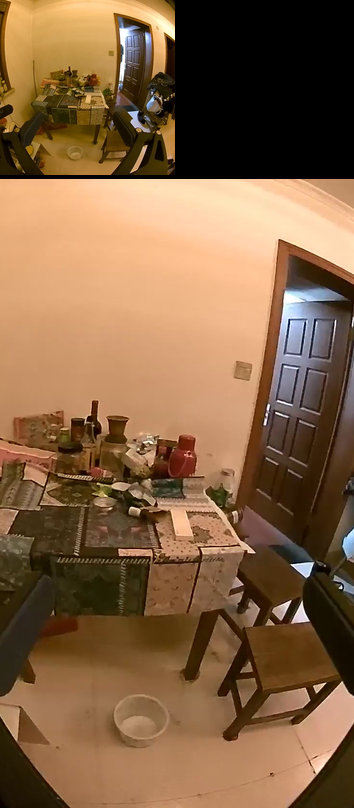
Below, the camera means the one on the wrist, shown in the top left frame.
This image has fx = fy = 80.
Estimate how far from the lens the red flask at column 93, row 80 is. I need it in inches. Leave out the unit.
38.5

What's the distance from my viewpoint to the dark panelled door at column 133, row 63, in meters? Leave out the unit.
1.688

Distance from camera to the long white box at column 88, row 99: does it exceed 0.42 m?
yep

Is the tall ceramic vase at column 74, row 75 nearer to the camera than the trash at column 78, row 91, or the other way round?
trash

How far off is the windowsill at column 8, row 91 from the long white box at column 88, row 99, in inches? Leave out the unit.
37.4

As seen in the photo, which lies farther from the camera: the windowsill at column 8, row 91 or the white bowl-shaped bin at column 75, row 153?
white bowl-shaped bin

